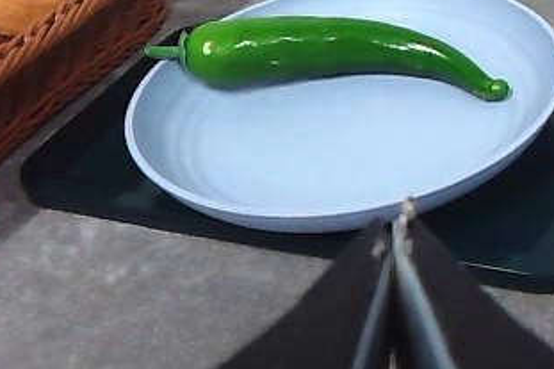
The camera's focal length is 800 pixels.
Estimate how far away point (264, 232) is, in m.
0.324
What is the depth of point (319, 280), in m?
0.105
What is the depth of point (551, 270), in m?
0.283
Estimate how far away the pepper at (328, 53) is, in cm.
39.3
